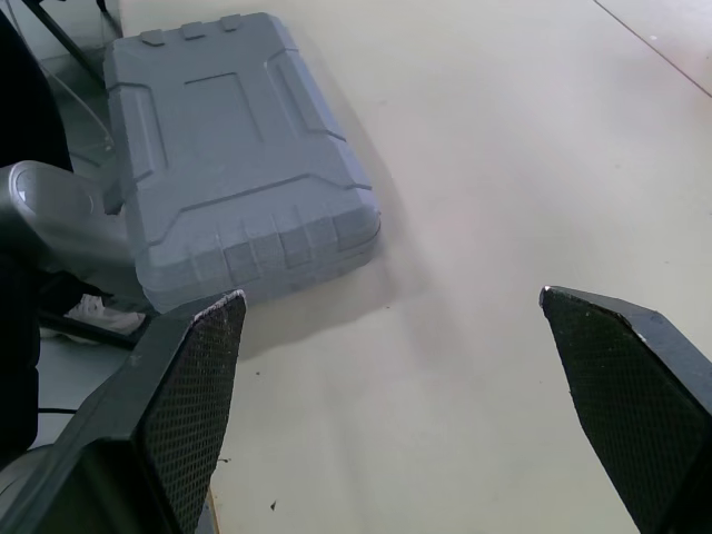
- Calculate the distance from point (59, 208) to point (636, 480).
A) 248 mm B) 503 mm C) 354 mm
- C
- Estimate the camera's range to point (442, 245).
A) 239 mm B) 384 mm C) 149 mm
- A
- distance point (442, 245) and point (349, 429)
A) 108 mm B) 12 mm C) 52 mm D) 25 mm
- A
- Work out how far point (636, 480) is from the camera's viewpoint.
A) 126 mm B) 229 mm C) 69 mm
- C
- What distance separates point (47, 231) from the camera?
A) 98 mm B) 171 mm C) 57 mm D) 296 mm
- D
- Can you tell if point (59, 208) is closer to the camera than point (290, 96)?
A) No B) Yes
- A
